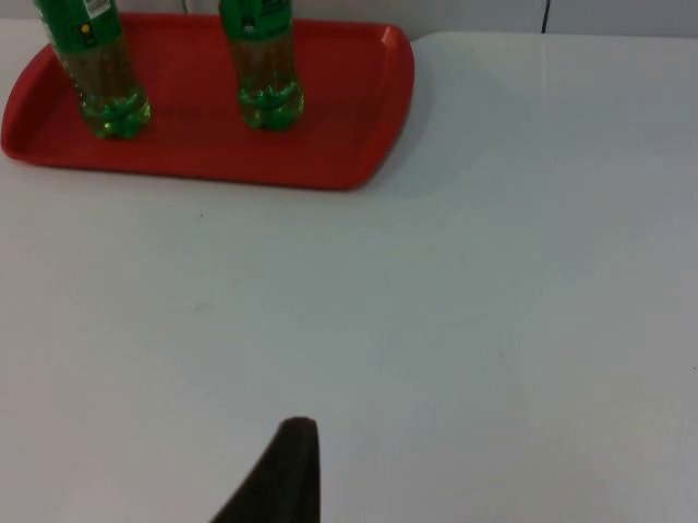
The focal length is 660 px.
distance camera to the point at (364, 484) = 0.40 meters
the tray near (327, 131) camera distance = 0.62 meters
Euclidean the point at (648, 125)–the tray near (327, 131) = 0.29 meters
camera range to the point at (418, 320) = 0.48 meters
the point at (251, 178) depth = 0.58 meters
